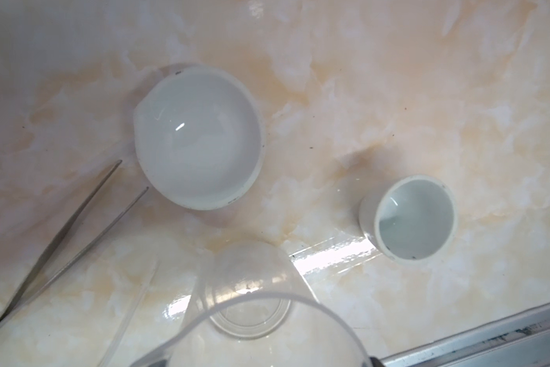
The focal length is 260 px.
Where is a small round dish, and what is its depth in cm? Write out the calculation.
Location: (197, 117)
Opposite edges: (142, 169), (256, 109)
Size in pixels = √((256 − 142)² + (169 − 109)²) = 129 px
True size ≈ 6.8 cm
Depth = focal length × true size / size in pixels = 260 × 6.8 / 129 = 13.7 cm
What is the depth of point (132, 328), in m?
0.168
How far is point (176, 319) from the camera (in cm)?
17.0
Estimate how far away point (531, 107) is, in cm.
17.0
